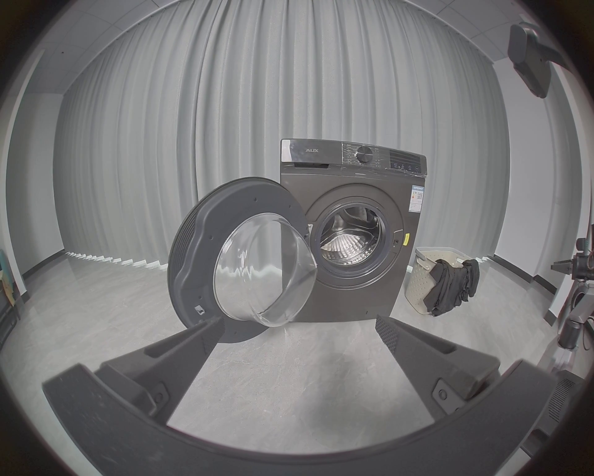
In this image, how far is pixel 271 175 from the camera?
105.0 centimetres

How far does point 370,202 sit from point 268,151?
779 mm

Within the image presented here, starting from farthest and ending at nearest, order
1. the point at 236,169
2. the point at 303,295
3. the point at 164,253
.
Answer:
the point at 164,253 > the point at 236,169 > the point at 303,295

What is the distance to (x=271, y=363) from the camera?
0.573 metres

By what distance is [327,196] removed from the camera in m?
0.580

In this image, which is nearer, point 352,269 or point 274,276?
point 274,276

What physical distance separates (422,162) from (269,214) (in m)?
0.645

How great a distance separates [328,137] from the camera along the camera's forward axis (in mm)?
984

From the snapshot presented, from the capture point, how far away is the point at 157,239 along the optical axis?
114.6cm

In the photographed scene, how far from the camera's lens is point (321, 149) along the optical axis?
0.518 meters

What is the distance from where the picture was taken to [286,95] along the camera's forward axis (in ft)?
2.797

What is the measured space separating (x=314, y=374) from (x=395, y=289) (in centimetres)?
55.0

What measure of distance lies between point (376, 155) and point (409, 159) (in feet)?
0.505

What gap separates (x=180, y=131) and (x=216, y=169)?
423mm

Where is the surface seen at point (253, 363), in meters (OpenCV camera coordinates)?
(-0.185, 0.535, 0.568)

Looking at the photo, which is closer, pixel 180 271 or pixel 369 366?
pixel 180 271

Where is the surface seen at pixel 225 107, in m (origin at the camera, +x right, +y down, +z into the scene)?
(-0.481, -0.878, 0.849)

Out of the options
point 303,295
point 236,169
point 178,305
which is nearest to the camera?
point 178,305

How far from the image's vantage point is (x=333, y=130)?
0.955 m

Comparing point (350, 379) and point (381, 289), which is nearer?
point (350, 379)

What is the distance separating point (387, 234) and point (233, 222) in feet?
1.961

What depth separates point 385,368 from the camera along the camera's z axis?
51.4 cm

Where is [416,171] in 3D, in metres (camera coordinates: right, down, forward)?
(0.478, -0.263, 0.522)
